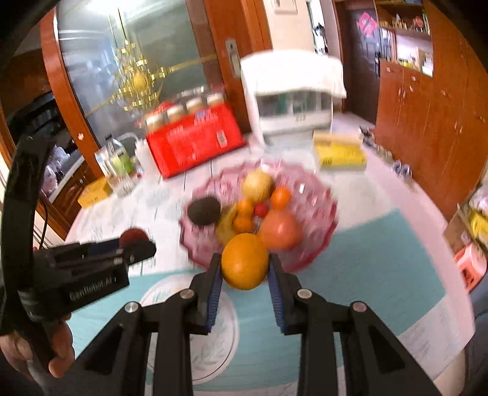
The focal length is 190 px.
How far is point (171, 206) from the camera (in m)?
0.47
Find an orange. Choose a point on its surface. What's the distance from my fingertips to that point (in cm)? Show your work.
Where the fingertips would meet: pixel (246, 260), depth: about 12.9 cm
Orange: pixel (245, 260), depth: about 10.3 cm
Ahead = object depth - fingertip depth = 10.3 - 12.9 = -2.6 cm
Right of the fingertips: about -0.1 cm
Down from the fingertips: about -0.7 cm
Distance = sqrt(ahead^2 + right^2 + down^2) = sqrt((-2.6)^2 + (-0.1)^2 + (-0.7)^2) = 2.7 cm
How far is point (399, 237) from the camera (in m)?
0.28
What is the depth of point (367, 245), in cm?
29.1
